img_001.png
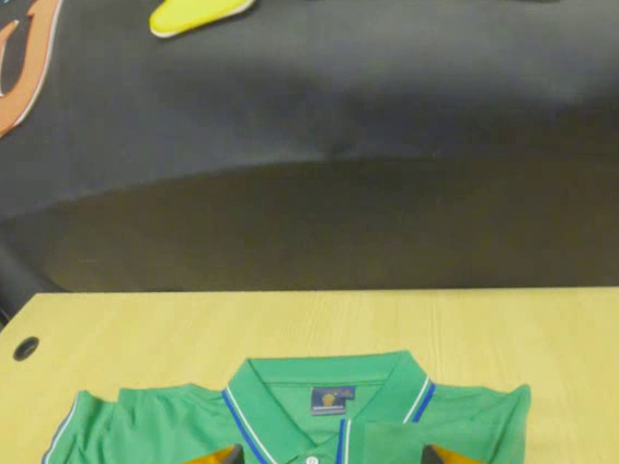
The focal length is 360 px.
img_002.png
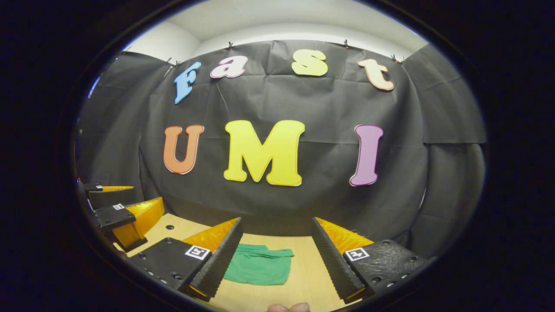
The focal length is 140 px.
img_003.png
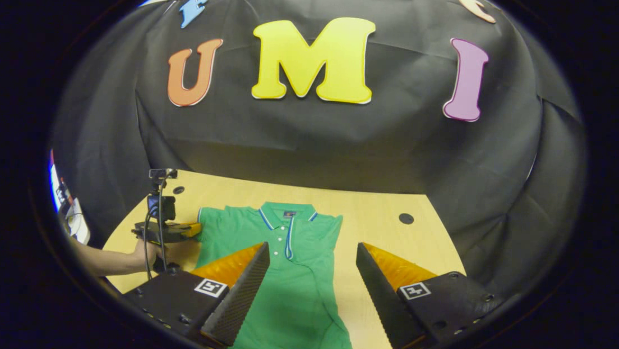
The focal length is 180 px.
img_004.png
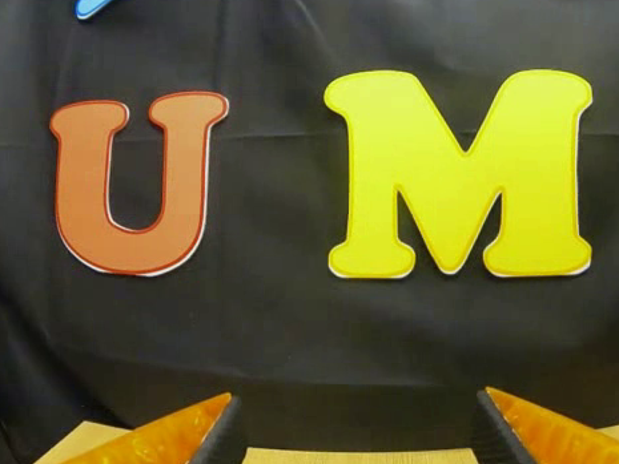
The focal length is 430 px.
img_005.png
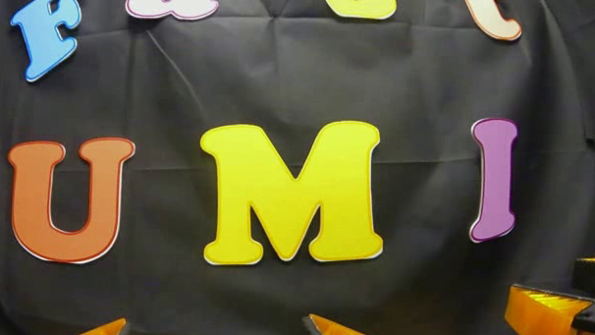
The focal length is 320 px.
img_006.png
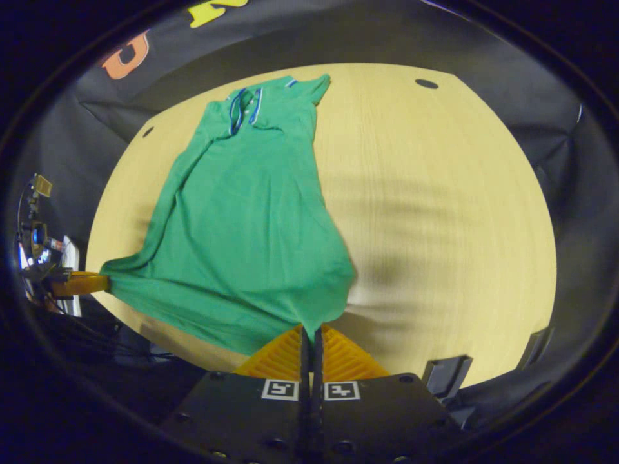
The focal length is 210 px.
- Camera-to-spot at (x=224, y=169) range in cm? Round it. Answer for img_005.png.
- ~56 cm
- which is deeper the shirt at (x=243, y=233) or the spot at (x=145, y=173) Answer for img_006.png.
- The spot at (x=145, y=173)
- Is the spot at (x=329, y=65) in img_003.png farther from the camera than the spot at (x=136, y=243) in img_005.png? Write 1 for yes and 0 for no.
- 0
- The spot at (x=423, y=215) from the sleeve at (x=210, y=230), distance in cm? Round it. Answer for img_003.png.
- ~69 cm
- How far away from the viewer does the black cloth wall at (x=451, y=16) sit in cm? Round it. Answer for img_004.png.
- ~42 cm
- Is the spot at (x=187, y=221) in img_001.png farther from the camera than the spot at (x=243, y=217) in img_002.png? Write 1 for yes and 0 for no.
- 0
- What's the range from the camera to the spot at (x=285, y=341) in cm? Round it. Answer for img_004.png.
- ~52 cm
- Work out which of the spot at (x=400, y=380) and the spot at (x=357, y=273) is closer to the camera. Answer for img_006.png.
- The spot at (x=400, y=380)
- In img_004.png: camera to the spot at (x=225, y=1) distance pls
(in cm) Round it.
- ~44 cm
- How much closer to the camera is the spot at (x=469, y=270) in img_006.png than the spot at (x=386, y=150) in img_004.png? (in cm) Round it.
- 28 cm
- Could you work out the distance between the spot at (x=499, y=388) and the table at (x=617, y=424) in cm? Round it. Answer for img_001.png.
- ~13 cm
